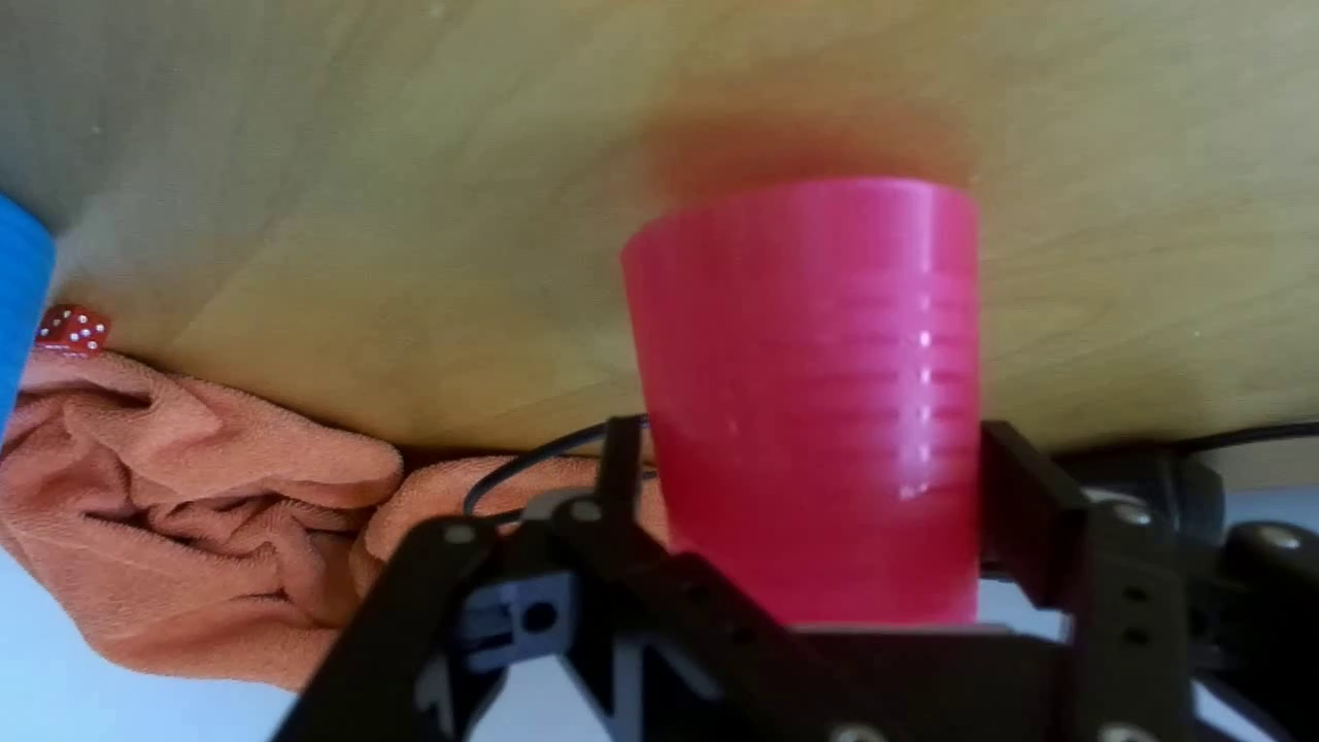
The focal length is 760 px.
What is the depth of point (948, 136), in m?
0.145
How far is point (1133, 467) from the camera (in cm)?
26.5
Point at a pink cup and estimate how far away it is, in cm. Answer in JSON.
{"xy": [815, 402], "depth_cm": 13.2}
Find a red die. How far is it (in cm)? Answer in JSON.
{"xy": [74, 330], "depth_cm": 28.5}
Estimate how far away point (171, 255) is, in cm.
23.7
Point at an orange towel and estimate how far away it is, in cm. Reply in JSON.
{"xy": [206, 516], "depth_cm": 39.4}
